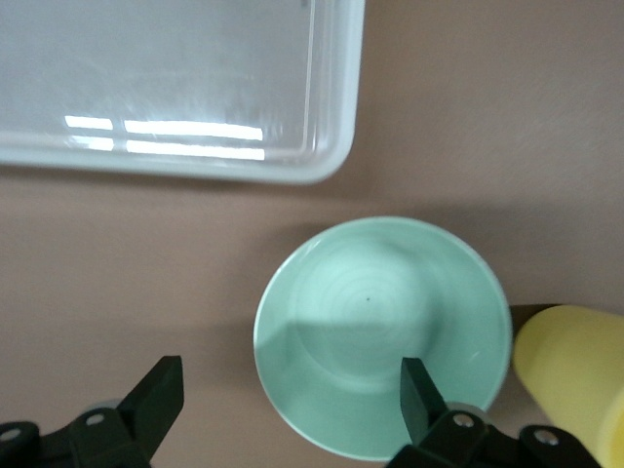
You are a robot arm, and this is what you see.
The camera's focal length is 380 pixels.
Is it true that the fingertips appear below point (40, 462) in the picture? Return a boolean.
False.
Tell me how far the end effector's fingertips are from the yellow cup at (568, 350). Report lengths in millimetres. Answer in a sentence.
Measured at the fingertips, my distance to the yellow cup at (568, 350) is 132 millimetres.
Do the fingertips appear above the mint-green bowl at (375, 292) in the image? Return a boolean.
False.
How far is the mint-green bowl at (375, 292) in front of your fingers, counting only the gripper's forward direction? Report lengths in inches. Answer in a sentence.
The mint-green bowl at (375, 292) lies ahead of the gripper tips, along the gripper axis, by 2.1 inches.
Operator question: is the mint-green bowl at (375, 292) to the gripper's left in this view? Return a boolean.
false
